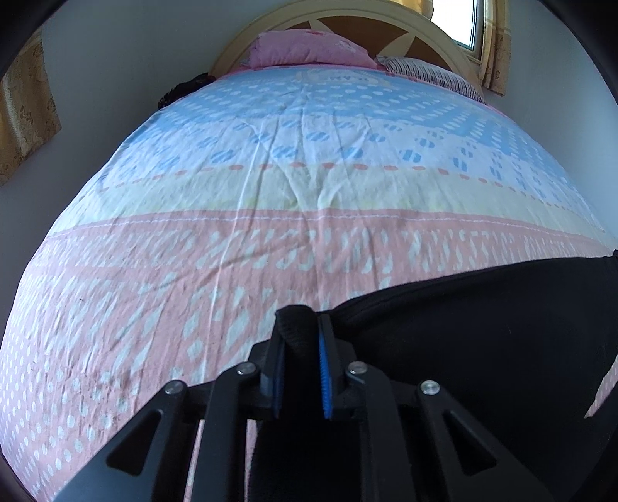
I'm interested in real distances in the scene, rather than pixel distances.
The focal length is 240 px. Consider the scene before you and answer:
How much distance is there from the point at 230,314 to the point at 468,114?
0.824 metres

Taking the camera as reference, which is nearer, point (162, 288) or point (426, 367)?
point (426, 367)

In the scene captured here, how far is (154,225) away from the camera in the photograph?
6.57 inches

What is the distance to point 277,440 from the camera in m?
0.082

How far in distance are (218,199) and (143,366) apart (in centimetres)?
14.0

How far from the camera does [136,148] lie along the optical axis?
11.12 inches

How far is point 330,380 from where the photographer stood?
0.234 ft

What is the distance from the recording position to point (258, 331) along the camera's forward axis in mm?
119

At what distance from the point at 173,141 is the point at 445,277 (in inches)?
14.47

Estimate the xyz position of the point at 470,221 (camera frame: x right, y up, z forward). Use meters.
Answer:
(0.152, 0.038, 0.172)

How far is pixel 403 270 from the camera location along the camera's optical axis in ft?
0.467

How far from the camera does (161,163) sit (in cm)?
23.5

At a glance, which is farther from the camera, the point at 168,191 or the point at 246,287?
the point at 168,191

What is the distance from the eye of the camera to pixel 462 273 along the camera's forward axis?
13.4 cm

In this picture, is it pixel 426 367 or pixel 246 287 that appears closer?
pixel 426 367

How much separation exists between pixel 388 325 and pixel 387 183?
13.6 centimetres

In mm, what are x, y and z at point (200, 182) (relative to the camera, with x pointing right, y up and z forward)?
(-97, 78, 202)

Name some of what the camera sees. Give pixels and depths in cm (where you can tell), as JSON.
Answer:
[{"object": "bed cover", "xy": [309, 185], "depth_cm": 19.3}, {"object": "pink pillow", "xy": [305, 48]}]
